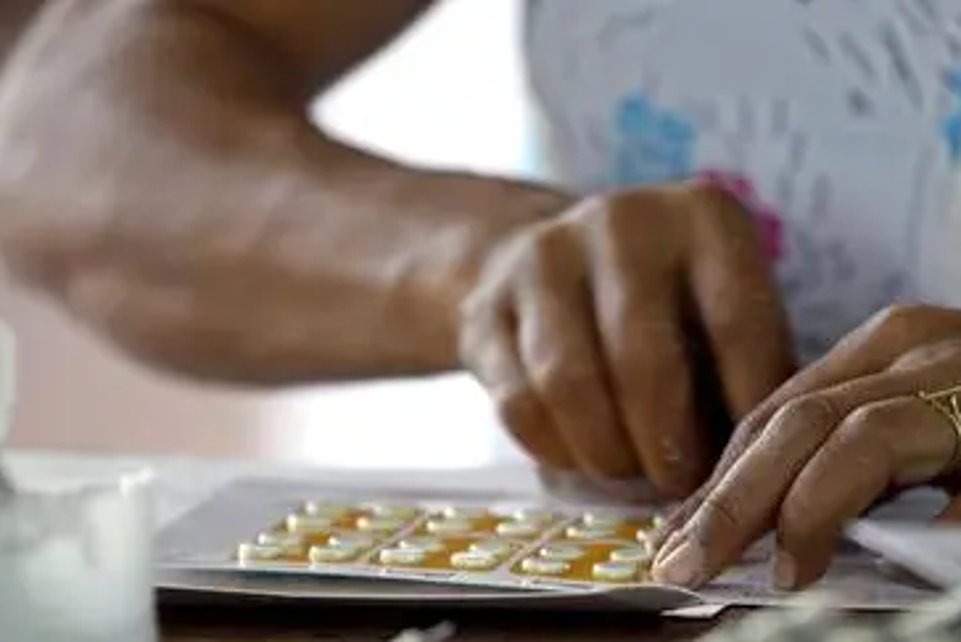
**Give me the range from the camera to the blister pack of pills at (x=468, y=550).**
1104 mm

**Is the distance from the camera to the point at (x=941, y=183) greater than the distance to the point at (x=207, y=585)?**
yes

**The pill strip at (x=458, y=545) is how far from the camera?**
1112 mm

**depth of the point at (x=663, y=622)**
1056 mm

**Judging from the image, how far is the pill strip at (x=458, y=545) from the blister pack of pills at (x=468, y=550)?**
8 mm

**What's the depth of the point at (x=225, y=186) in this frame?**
1512 mm

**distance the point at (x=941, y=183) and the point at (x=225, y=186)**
251 mm

